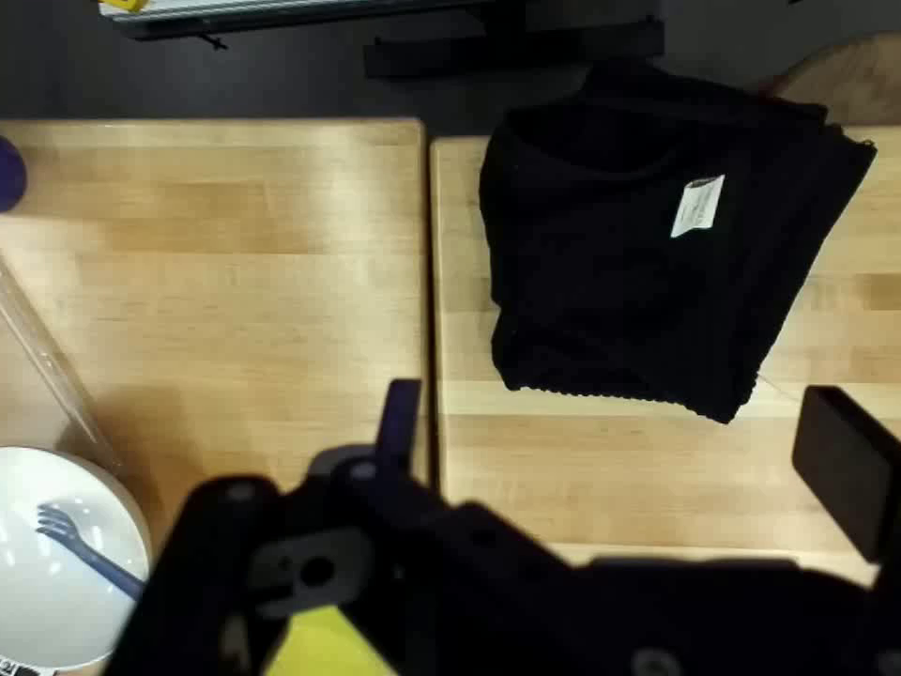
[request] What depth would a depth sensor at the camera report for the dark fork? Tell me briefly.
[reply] 53.8 cm from the camera.
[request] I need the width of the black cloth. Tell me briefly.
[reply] Around 22.4 cm across.
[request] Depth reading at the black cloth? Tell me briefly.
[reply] Around 45.0 cm.
